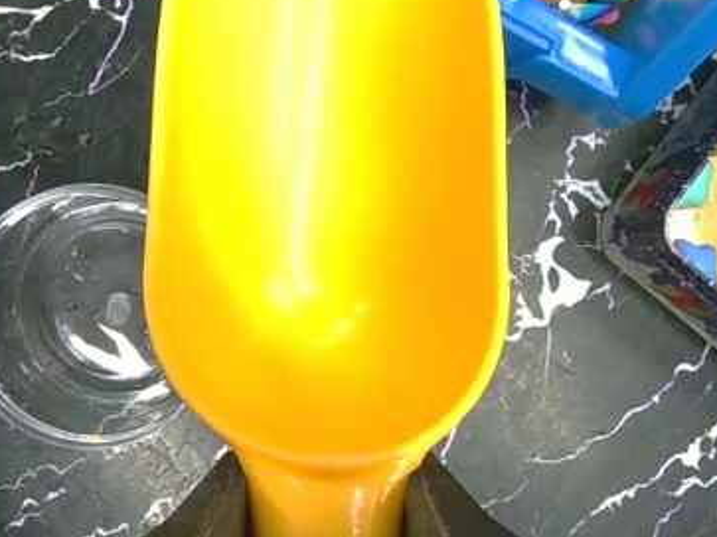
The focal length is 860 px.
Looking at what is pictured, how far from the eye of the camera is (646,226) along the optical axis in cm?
29.7

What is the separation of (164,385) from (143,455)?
1.12 inches

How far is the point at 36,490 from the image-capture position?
318 mm

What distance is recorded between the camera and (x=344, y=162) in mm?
160

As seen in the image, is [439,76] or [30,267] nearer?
[439,76]

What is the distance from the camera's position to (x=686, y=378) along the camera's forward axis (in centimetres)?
34.5

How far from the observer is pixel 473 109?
14.9 cm

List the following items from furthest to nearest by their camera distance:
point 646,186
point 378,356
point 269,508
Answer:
1. point 646,186
2. point 378,356
3. point 269,508

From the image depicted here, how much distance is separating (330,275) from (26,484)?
216 mm

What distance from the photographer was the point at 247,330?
0.494ft

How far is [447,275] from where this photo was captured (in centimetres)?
14.7

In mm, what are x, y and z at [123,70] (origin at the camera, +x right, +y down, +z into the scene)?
(-86, -72, 321)

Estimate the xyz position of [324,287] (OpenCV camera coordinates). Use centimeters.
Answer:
(-0.6, 0.4, 15.8)

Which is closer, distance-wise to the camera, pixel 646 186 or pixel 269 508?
pixel 269 508

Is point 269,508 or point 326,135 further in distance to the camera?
point 326,135

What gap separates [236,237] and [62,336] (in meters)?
0.190

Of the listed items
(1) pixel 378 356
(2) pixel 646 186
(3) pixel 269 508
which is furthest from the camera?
(2) pixel 646 186

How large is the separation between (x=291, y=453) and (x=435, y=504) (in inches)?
0.91

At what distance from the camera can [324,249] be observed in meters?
0.159

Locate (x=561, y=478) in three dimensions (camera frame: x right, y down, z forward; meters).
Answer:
(0.082, 0.085, 0.340)

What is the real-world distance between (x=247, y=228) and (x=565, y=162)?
8.35 inches

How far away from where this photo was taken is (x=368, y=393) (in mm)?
139

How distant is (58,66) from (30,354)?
10.6cm
